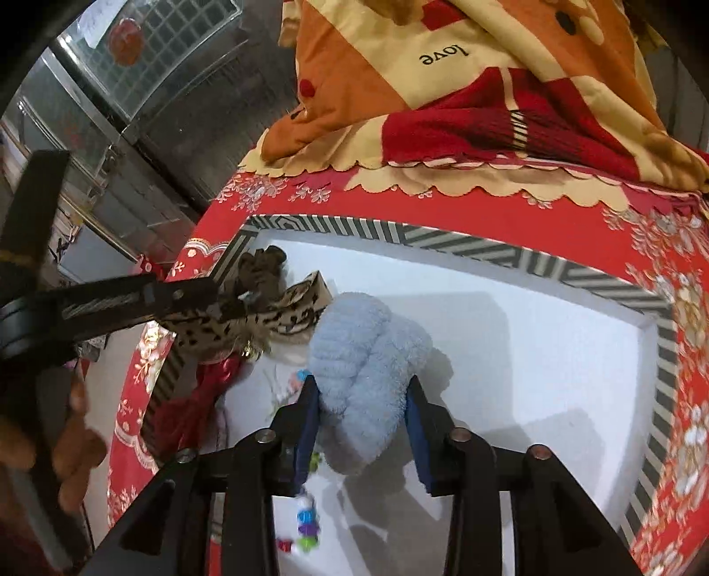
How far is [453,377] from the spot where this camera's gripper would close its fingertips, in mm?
54

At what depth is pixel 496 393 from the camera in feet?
0.427

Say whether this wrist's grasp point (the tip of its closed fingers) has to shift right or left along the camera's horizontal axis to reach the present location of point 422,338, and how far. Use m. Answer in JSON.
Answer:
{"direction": "right", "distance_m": 0.030}

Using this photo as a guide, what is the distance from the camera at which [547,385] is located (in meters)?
0.120

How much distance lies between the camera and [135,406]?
231 mm

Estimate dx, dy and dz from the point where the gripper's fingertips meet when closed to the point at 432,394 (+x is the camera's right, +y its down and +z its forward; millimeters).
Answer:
(41, 8, 14)

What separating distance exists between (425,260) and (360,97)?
9.31 inches

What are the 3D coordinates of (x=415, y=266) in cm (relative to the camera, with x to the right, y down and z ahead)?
(3.9, -3.2, 18.1)

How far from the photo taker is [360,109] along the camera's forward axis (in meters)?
0.253

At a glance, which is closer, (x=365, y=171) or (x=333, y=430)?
(x=333, y=430)

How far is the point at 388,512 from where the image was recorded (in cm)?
12.1

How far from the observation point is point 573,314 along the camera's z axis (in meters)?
0.128

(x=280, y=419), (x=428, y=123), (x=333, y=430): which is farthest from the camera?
(x=428, y=123)

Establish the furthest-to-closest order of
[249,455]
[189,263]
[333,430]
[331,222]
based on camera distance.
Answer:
[189,263] > [331,222] > [333,430] > [249,455]

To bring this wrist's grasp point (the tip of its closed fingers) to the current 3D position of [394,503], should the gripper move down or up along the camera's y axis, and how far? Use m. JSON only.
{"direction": "down", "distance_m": 0.066}

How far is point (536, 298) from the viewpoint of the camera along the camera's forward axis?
14.2 cm

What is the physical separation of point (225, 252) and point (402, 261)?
14.9 centimetres

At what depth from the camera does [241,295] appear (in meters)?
0.209

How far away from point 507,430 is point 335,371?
9.7 centimetres

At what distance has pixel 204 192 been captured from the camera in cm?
87.4

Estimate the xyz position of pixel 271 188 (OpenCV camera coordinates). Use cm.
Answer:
(-11.0, -16.1, 31.1)

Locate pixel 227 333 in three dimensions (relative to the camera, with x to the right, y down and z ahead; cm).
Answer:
(-9.7, 1.4, 18.6)

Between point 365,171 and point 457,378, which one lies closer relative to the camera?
point 457,378

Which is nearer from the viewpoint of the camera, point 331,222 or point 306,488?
point 306,488

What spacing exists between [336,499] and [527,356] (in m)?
0.137

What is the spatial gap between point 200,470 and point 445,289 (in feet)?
0.520

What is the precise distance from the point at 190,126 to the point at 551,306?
0.933 m
